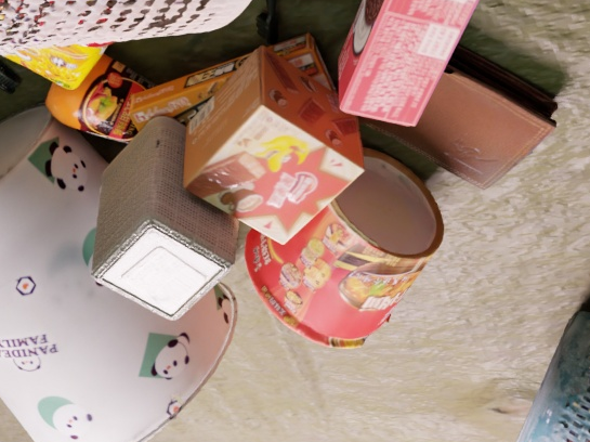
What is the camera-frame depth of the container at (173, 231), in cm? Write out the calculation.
Edge pixels: (164, 117), (164, 318)
Real size across the line of sight ~ 15.0 cm
Size in pixels = 318 - 117 = 201 px
Focal length ~ 990 px
Distance = focal length * real size / size in pixels = 990 * 15.0 / 201 = 73.9 cm
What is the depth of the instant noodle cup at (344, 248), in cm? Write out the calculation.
Edge pixels: (270, 312), (433, 196)
Real size across the line of sight ~ 15.8 cm
Size in pixels = sqrt((433 - 270)**2 + (312 - 196)**2) = 200 px
Distance = focal length * real size / size in pixels = 990 * 15.8 / 200 = 78.2 cm
